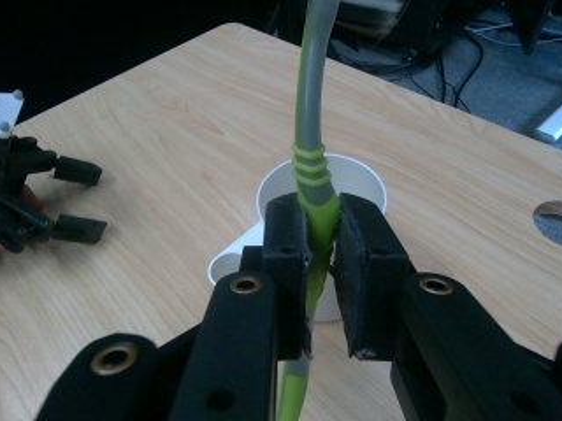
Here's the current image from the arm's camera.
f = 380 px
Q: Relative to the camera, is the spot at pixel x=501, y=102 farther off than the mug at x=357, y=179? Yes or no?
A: Yes.
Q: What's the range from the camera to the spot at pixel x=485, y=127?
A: 39.2cm.
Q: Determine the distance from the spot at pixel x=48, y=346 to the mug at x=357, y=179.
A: 25.6cm.
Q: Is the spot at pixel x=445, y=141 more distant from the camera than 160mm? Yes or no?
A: Yes.
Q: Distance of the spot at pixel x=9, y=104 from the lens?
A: 28.6cm.
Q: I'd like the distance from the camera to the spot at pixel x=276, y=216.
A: 9.5cm.
